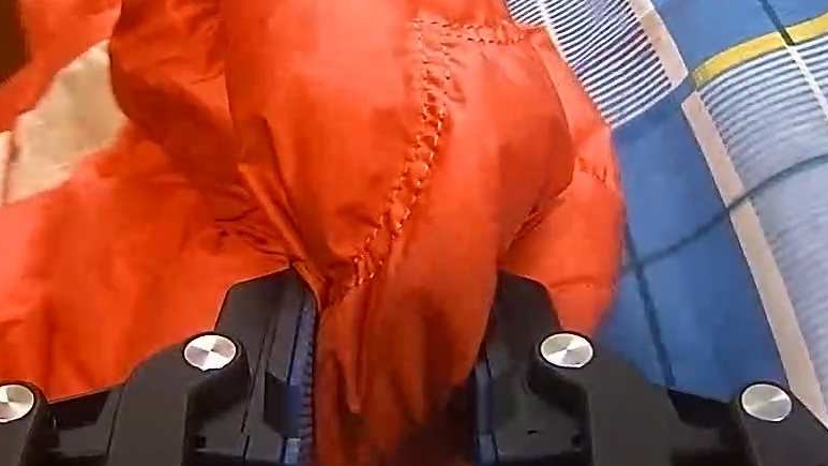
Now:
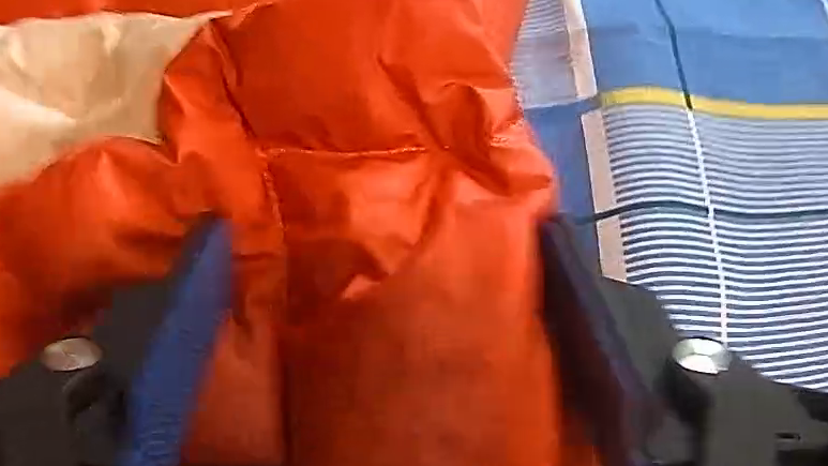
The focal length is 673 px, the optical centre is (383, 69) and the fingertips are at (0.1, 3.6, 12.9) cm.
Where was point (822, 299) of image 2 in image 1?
out of view
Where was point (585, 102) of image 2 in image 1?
[679, 89]
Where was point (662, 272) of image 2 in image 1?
[819, 248]
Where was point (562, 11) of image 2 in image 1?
[628, 3]
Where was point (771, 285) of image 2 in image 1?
out of view
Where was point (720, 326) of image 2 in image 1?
out of view
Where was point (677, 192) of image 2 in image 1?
[806, 146]
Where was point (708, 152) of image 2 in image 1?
[827, 83]
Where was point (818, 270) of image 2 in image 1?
out of view
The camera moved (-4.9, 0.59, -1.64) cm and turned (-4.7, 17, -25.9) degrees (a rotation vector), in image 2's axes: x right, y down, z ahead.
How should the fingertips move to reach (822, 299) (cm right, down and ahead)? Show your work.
In image 1: out of view, so can't triangulate
Depth by eye ≈ 18.5 cm
Right of the camera ≈ 15.1 cm
Down from the camera ≈ 7.9 cm
Offset = (right, down, depth) - fingertips = (15.1, 7.9, 18.5) - (0.1, 3.6, 12.9) = (15.0, 4.3, 5.6) cm
If I closed now, would that point be between the fingertips? no
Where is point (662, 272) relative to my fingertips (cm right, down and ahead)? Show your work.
In image 1: (819, 248)
Lens distortion: too large to triangulate
Depth by eye ≈ 19.6 cm
Right of the camera ≈ 9.0 cm
Down from the camera ≈ 6.5 cm
Offset = (right, down, depth) - fingertips = (9.0, 6.5, 19.6) - (0.1, 3.6, 12.9) = (8.9, 2.9, 6.7) cm
If I closed now, would that point be between the fingertips? no
